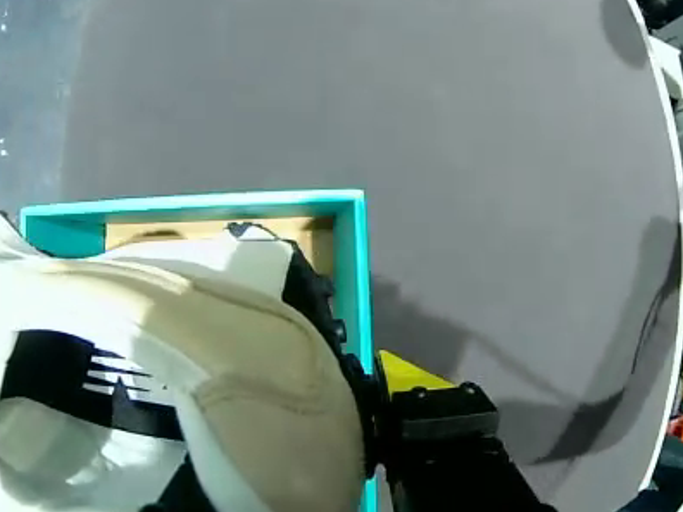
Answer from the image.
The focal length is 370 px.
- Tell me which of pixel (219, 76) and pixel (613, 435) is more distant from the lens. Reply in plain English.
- Probably pixel (613, 435).
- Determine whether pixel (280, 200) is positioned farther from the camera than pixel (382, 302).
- no
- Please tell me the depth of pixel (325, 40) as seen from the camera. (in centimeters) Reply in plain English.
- It's 38.2 centimetres away.
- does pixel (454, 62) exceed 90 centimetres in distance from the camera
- no
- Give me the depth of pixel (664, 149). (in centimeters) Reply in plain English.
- Pixel (664, 149) sits about 44.2 centimetres away.
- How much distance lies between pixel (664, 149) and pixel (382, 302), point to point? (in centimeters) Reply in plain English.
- Roughly 58.5 centimetres in a straight line.
